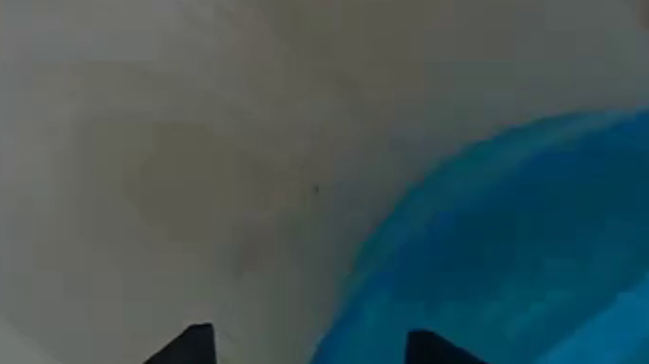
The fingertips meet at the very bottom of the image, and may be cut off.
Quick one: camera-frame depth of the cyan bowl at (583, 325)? 0.127 meters.
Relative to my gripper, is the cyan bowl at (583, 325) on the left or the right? Right.
